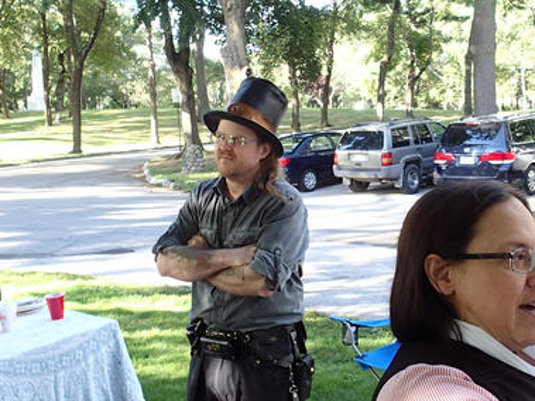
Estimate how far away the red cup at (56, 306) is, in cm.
252.0
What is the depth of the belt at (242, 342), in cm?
175.0
